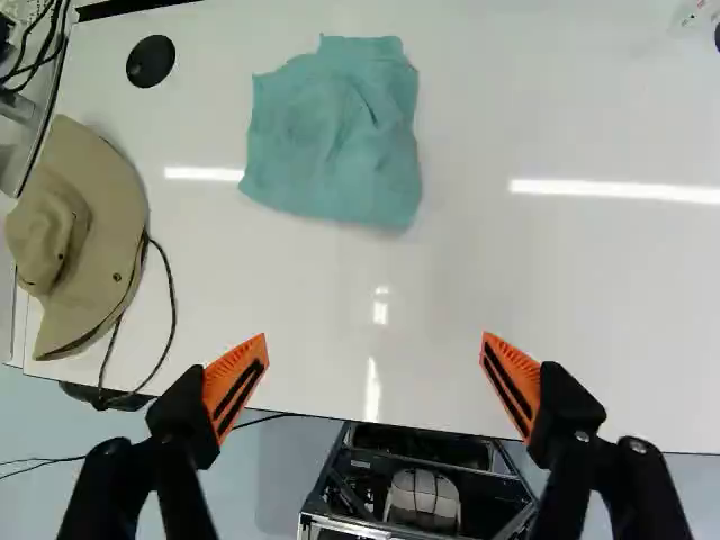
Which of the spot at <320, 435> and the spot at <186, 74> is at the greater distance from the camera?
=> spot at <320, 435>
Which has the larger distance to the camera, the spot at <656, 117> or the spot at <297, 421>?
=> spot at <297, 421>
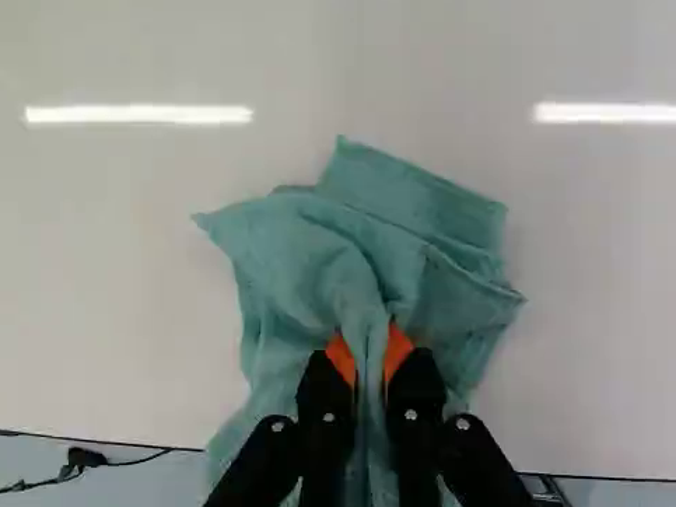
Which of the spot at <655, 503> and the spot at <518, 91> is at the greater distance from the camera?
=> spot at <655, 503>
Which has the larger distance to the camera, the spot at <251, 363> or the spot at <90, 118>?
=> spot at <90, 118>
